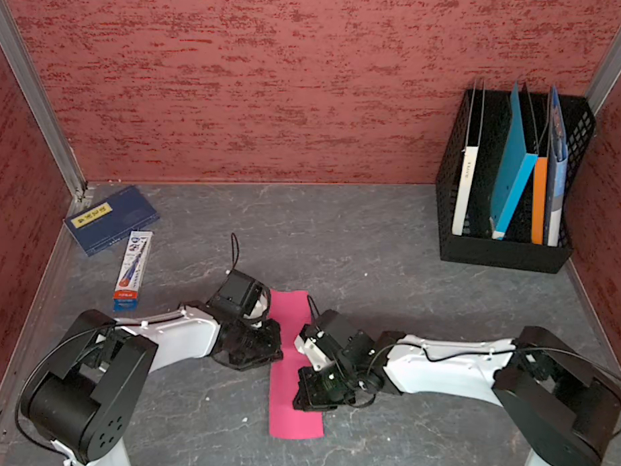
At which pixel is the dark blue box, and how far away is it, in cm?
(107, 222), 114.3 cm
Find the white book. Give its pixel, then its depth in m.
(470, 156), 0.887 m
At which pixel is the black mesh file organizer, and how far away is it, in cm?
(506, 193), 94.5 cm
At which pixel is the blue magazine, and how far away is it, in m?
(556, 169), 0.862 m
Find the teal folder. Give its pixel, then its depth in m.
(514, 171), 0.891 m
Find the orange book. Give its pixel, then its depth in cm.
(540, 179), 91.2 cm
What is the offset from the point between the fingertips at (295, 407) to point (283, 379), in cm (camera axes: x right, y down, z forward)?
-2.1, -4.6, 1.6
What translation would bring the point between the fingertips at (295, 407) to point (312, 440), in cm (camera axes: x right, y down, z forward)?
3.0, 4.7, -3.0
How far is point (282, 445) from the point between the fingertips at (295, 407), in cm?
6.7
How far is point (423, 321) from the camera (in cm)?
99.3
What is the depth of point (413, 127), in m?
1.132
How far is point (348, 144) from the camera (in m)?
1.172
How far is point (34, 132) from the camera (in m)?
1.081
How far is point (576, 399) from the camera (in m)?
0.495
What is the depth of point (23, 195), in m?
1.030
